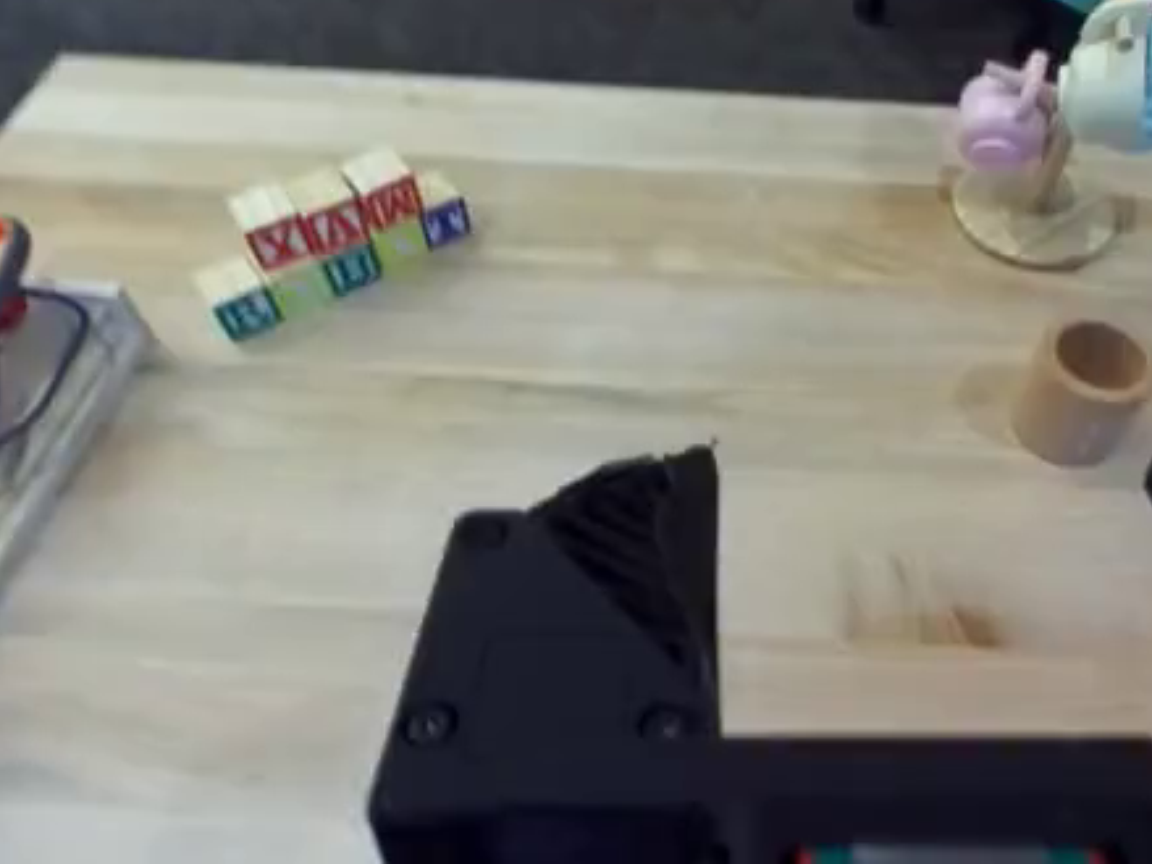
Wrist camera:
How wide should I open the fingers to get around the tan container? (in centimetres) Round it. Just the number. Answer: 5
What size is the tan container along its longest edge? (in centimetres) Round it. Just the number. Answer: 8
